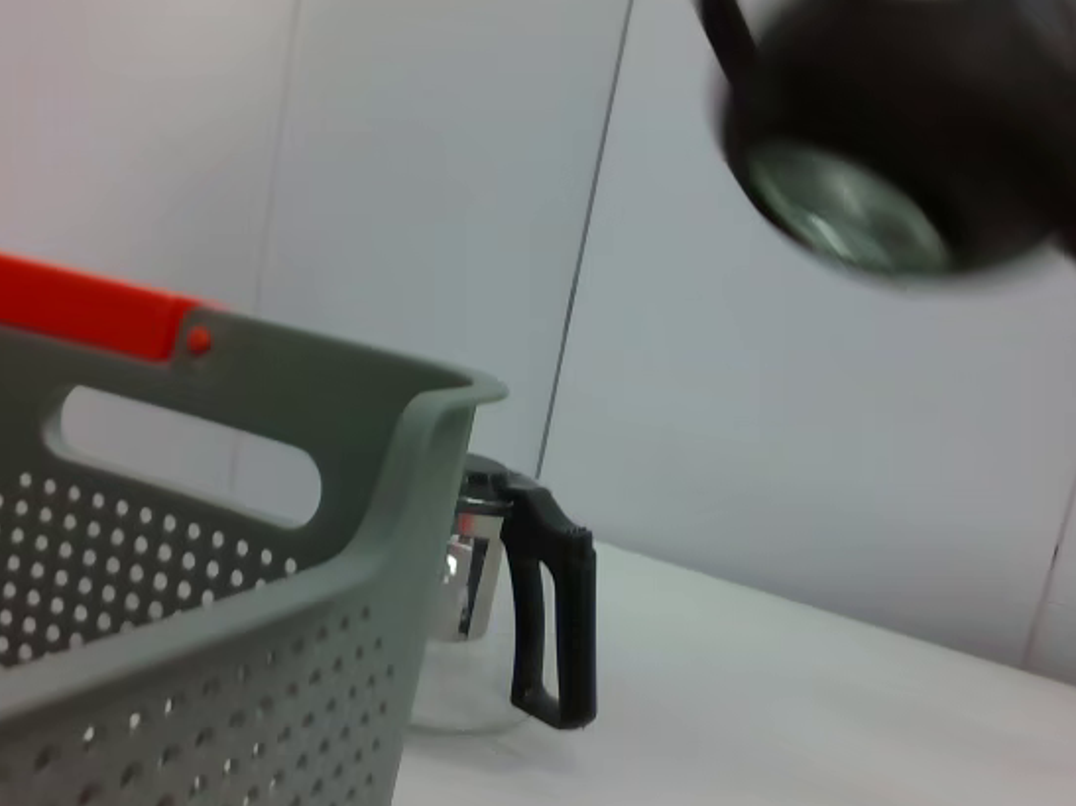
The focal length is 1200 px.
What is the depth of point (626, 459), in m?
0.952
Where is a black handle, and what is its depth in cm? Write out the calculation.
Pixel: (539, 533)
Opposite edges: (548, 490), (548, 724)
Apparent size = 724 − 490 = 234 px
Real size ≈ 10.6 cm
Distance = focal length × real size ÷ apparent size = 1200 × 10.6 ÷ 234 = 54.4 cm
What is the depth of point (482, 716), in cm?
57.3
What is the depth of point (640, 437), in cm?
94.5
